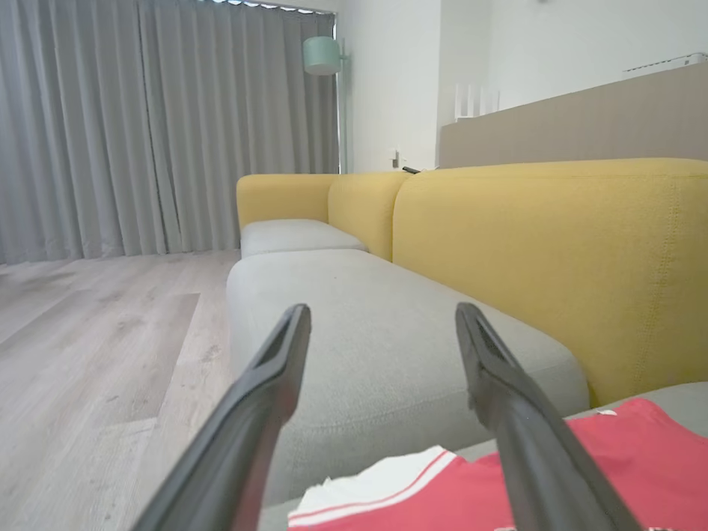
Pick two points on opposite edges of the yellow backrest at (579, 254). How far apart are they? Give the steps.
Actual span: about 43.6 cm
Endpoints: (575, 161), (585, 373)
Span in pixels = sqrt((585 - 575)^2 + (373 - 161)^2) = 212 px
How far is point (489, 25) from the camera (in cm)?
169.2
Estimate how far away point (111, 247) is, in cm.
295.9
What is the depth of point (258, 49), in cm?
298.6
